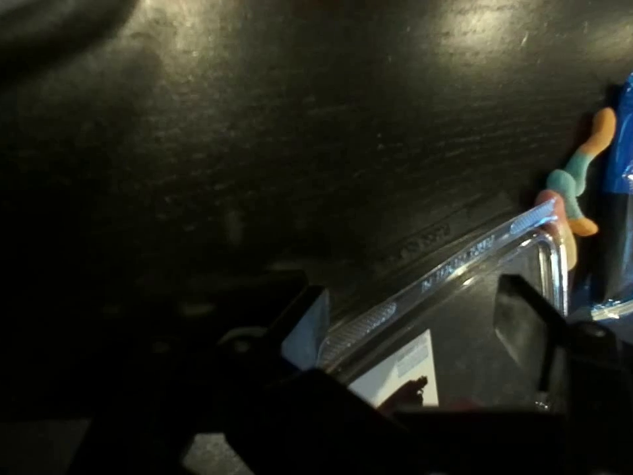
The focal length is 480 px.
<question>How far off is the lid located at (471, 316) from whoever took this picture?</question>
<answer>21.5 cm</answer>
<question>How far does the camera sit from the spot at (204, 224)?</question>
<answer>13.1 cm</answer>
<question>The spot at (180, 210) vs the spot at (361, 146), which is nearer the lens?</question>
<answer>the spot at (180, 210)</answer>
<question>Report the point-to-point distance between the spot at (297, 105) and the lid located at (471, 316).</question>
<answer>12.7 cm</answer>
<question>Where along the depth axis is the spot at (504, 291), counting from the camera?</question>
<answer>16.4 cm</answer>
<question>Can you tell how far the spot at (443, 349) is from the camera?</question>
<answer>20.6 cm</answer>
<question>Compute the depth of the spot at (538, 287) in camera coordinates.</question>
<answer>24.5 cm</answer>
